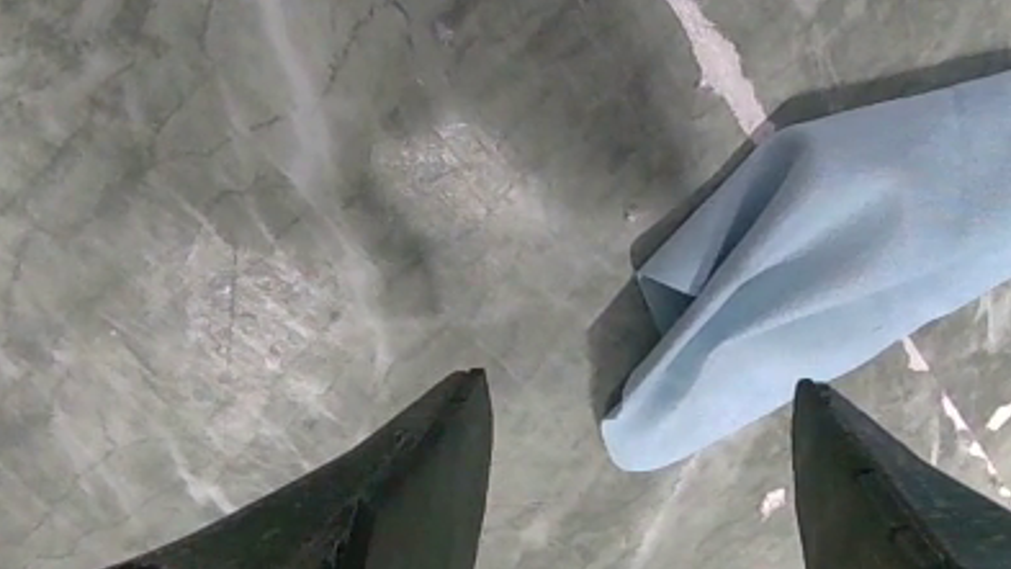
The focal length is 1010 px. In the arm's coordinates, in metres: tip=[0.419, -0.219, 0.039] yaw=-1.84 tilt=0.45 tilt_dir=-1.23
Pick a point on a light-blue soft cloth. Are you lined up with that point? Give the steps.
Light-blue soft cloth: pixel (870, 220)
Spot straight below the gripper: (597, 294)
Gap right in the image: about 0.043 m
Gap up in the image: about 0.014 m
Image right, in the arm's axes = (cos(yaw), sin(yaw)) = (cos(-1.84), sin(-1.84)) = (-0.266, -0.964)
Image up, in the arm's axes = (-sin(yaw), cos(yaw)) = (0.964, -0.266)
Move = gap right * image right + gap up * image up = 0.043 * (-0.266, -0.964) + 0.014 * (0.964, -0.266) = (0.002, -0.045) m
Target = tip + move = (0.419, -0.219) + (0.002, -0.045) = (0.421, -0.264) m
Distance to move = sqrt(0.002^2 + (-0.045)^2) = 0.045 m
Lined up (within 0.02 m)? 0.045 >= 0.02, so no
